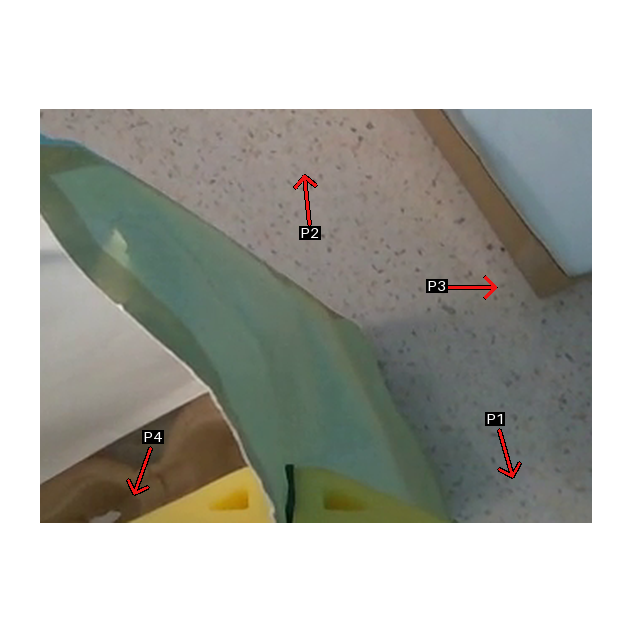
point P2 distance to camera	35.8 cm
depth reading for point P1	32.8 cm
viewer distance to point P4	33.2 cm
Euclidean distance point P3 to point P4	20.9 cm
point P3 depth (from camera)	33.9 cm
